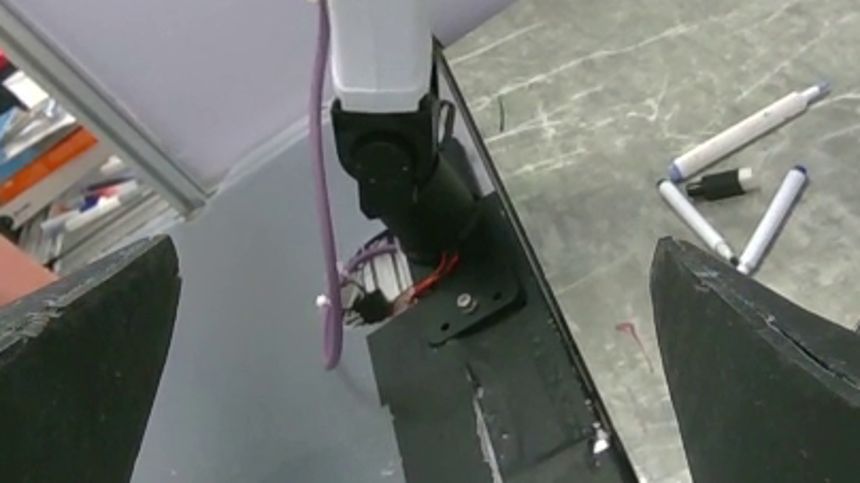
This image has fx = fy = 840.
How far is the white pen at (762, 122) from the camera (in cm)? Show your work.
Real span ~ 11.3 cm
Edge pixels: (669, 175), (828, 85)
Apparent span = sqrt((828 - 669)**2 + (175 - 85)**2) = 183 px
Depth = focal length * real span / apparent span = 840 * 11.3 / 183 = 51.9 cm
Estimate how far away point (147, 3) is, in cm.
76.8
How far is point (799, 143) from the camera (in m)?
0.507
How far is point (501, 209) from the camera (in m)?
0.607
